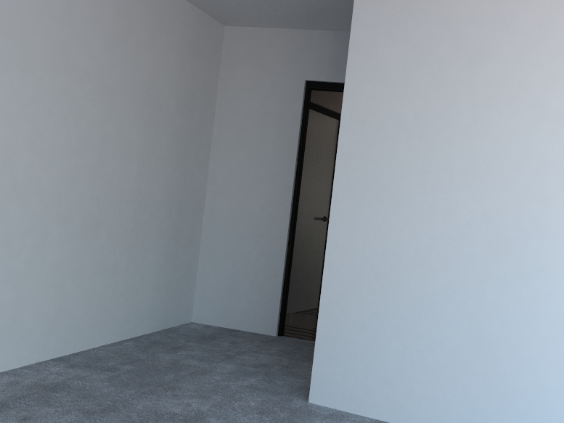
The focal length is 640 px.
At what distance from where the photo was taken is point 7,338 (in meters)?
3.74

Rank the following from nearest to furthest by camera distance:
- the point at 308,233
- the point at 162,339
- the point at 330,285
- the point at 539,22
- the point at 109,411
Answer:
the point at 539,22, the point at 109,411, the point at 330,285, the point at 162,339, the point at 308,233

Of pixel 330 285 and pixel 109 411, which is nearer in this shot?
pixel 109 411

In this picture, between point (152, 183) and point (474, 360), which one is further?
point (152, 183)

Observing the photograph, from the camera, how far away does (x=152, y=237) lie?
4.89 m

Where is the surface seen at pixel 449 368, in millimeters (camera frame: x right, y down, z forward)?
(843, 800, 3142)

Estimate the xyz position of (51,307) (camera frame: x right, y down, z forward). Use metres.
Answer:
(-1.34, 0.57, 4.01)

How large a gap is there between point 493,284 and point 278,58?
2979 millimetres

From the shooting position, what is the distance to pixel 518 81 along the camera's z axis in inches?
119

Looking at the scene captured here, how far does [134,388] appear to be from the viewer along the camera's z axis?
3593 mm

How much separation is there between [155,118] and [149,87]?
23 centimetres

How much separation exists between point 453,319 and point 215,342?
222cm

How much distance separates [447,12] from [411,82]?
399 millimetres

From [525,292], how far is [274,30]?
3.26m

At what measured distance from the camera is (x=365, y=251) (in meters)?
3.42

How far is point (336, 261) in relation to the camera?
350cm

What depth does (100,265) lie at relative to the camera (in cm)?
438

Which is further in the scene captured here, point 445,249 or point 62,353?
point 62,353

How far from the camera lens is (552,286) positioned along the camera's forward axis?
2895 millimetres

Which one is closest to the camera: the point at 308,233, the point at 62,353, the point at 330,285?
the point at 330,285

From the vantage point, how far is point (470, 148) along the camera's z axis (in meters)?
3.14

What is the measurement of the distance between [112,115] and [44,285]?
115 cm

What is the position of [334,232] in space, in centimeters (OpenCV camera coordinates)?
(29, 12, 352)
